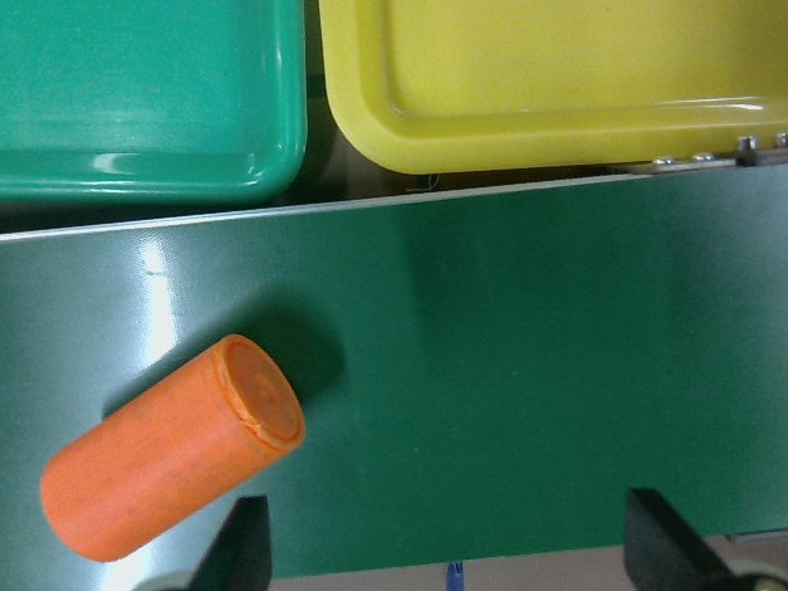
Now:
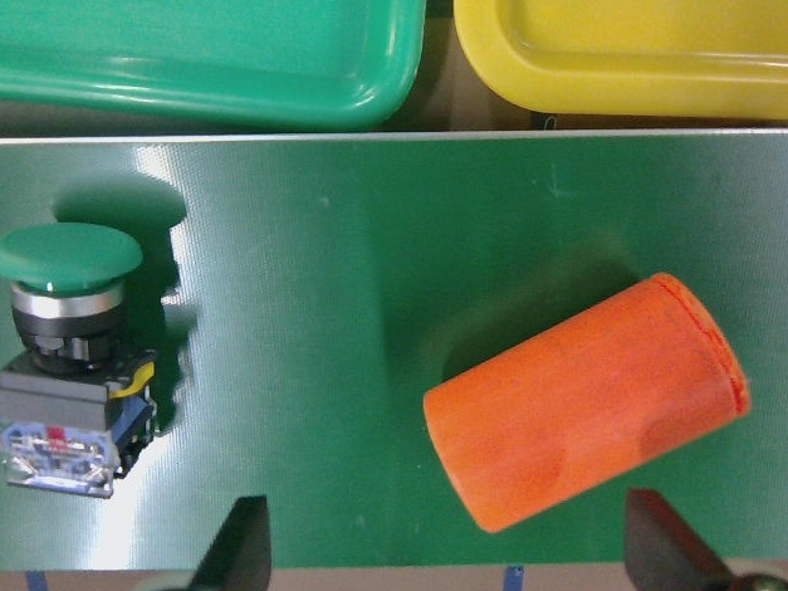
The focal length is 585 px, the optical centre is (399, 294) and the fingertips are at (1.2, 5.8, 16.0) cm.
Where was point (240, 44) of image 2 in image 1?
[158, 133]
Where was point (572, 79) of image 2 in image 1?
[435, 146]
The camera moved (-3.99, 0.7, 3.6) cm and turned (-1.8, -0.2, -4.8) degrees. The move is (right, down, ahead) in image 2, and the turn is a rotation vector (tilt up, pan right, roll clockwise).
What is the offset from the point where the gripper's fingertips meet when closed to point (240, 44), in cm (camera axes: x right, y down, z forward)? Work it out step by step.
In image 1: (158, 133)
Lens distortion: small
Corrected for the turn = (158, 133) rotated by (1.8, 0.2, 4.8) degrees = (173, 94)
Parallax in x = 173 − 240 = -67 px
Pixels from centre = 173 − 399 = -226 px
Depth = (focal length × move right − pixels from centre × move ahead) ÷ parallax = (585 × (-3.99) − (-226) × 3.6) ÷ (-67) = (-2334.15 − (-813.6)) ÷ (-67) = -1520.55 ÷ (-67) = 22.7 cm
Right of the camera = (x − centre x) × depth ÷ focal length = (240 − 399) × 22.7 ÷ 585 = -6.2 cm
Down from the camera = (y − centre y) × depth ÷ focal length = (44 − 294) × 22.7 ÷ 585 = -9.7 cm
From the fingertips = (right, down, depth) − fingertips = (-6.2, -9.7, 22.7) − (1.2, 5.8, 16.0) = (-7.4, -15.5, 6.7) cm
If I closed now, would that point be between the fingertips? no
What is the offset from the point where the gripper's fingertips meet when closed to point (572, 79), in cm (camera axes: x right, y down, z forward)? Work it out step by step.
In image 1: (435, 146)
Lens distortion: small
Corrected for the turn = (435, 146) rotated by (1.8, 0.2, 4.8) degrees = (450, 130)
Parallax in x = 450 − 572 = -122 px
Pixels from centre = 450 − 399 = 51 px
Depth = (focal length × move right − pixels from centre × move ahead) ÷ parallax = (585 × (-3.99) − 51 × 3.6) ÷ (-122) = (-2334.15 − 183.6) ÷ (-122) = -2517.75 ÷ (-122) = 20.6 cm
Right of the camera = (x − centre x) × depth ÷ focal length = (572 − 399) × 20.6 ÷ 585 = 6.1 cm
Down from the camera = (y − centre y) × depth ÷ focal length = (79 − 294) × 20.6 ÷ 585 = -7.6 cm
From the fingertips = (right, down, depth) − fingertips = (6.1, -7.6, 20.6) − (1.2, 5.8, 16.0) = (4.9, -13.4, 4.6) cm
If I closed now, would that point be between the fingertips? no
